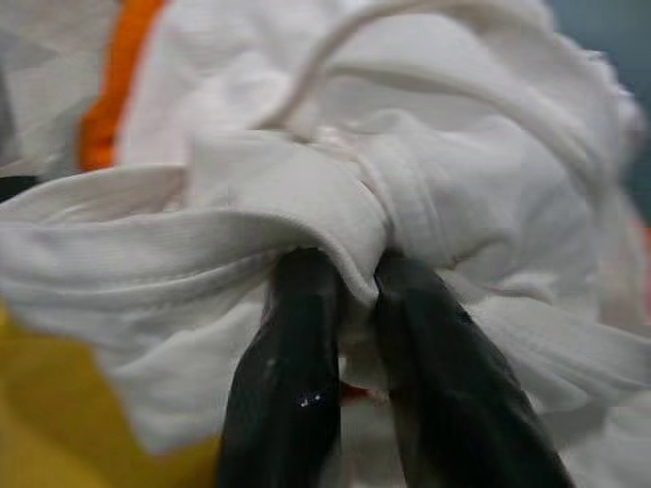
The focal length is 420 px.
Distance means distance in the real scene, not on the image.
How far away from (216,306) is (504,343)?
0.221 feet

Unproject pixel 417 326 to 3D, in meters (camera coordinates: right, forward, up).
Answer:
(0.014, 0.066, -0.013)

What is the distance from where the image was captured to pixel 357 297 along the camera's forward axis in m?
0.082

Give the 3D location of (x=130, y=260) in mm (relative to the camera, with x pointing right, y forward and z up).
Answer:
(-42, 88, -4)

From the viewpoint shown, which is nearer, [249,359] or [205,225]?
[249,359]

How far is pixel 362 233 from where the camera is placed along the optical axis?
86mm

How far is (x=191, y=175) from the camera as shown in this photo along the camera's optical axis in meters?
0.119

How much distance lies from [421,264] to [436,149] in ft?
0.085

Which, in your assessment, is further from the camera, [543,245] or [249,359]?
[543,245]

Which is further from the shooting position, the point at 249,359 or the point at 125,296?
the point at 125,296

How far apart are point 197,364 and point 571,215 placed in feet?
0.344

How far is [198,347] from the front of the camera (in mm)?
91

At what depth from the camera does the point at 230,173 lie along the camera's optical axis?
0.360 feet

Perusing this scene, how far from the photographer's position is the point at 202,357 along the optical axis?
92 mm

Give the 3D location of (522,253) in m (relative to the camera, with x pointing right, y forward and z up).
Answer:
(0.047, 0.102, -0.002)

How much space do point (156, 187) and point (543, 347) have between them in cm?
11.0

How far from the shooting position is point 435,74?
4.07 inches

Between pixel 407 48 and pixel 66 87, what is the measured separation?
1.007 metres

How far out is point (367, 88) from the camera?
11.1 centimetres

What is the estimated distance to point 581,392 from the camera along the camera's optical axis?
0.105 m
